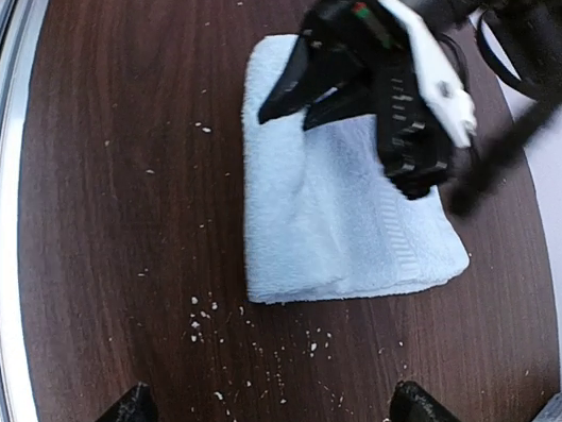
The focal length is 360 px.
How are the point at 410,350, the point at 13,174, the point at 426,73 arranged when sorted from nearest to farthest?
the point at 426,73, the point at 13,174, the point at 410,350

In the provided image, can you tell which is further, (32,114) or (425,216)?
(425,216)

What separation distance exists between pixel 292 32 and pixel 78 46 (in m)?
0.194

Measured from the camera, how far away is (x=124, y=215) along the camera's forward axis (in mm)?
201

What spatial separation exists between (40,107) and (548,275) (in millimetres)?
697

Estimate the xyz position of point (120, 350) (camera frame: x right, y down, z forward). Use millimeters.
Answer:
(-91, 79, 180)

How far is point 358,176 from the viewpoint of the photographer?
282 millimetres

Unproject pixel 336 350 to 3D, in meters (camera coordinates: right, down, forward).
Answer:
(0.041, 0.102, 0.249)

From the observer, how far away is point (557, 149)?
0.491m

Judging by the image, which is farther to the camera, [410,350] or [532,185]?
[532,185]

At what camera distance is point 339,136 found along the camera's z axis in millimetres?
284

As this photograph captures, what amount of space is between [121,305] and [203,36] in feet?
0.691

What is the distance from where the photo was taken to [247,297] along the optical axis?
227 millimetres

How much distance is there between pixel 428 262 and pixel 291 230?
14.5cm

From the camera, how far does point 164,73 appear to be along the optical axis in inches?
9.35

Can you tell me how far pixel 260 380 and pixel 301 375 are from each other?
0.031m

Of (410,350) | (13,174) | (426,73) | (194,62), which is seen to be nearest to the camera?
(426,73)

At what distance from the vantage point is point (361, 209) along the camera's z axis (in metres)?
0.273

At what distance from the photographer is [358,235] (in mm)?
263

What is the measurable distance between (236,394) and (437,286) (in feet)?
0.715

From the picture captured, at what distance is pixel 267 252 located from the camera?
0.611 feet

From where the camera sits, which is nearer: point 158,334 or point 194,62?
point 158,334

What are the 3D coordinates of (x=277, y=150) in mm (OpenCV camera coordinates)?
(-2, -35, 205)
